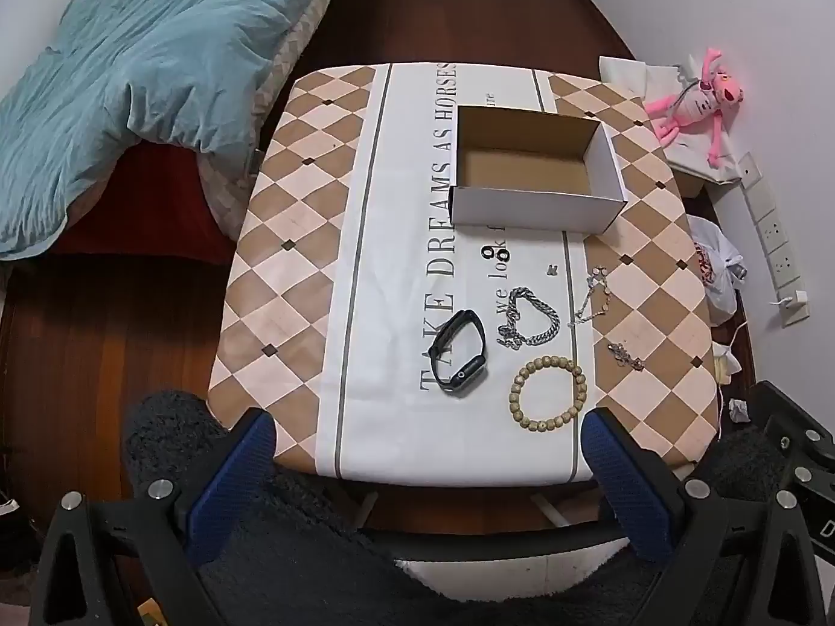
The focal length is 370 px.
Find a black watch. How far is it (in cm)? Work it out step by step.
Position in the image: (465, 315)
Edges: (433, 375), (483, 328)
Span in pixels = √((483 - 433)² + (375 - 328)²) = 69 px
Real span ≈ 6.6 cm
Depth = focal length · real span / span in pixels = 370 · 6.6 / 69 = 35.4 cm
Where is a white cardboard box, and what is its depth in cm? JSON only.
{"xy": [526, 168], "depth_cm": 42.4}
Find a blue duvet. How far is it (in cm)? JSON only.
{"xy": [163, 48], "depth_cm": 33.8}
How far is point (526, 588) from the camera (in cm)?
28.3
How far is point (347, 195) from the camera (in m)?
0.419
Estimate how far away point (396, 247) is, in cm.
39.5
